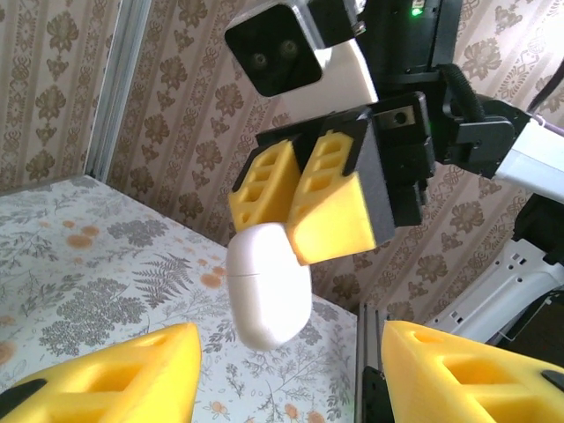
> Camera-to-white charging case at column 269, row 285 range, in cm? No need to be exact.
11 centimetres.
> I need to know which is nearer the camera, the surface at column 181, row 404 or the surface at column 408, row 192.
The surface at column 181, row 404.
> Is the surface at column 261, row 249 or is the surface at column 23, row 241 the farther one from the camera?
The surface at column 23, row 241.
